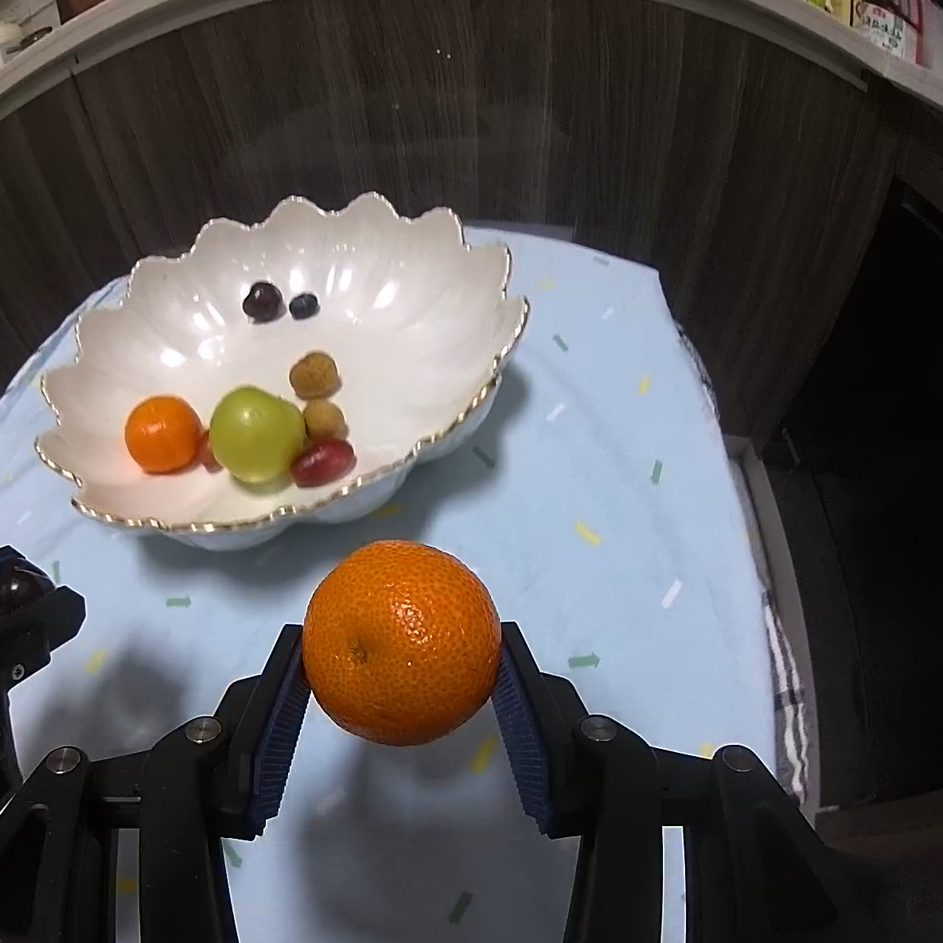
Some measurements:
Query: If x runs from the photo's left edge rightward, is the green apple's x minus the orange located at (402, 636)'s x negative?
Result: yes
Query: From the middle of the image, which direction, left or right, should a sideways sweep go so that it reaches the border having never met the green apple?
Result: right
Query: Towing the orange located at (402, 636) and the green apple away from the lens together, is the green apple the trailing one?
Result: no
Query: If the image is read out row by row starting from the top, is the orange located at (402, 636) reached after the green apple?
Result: yes
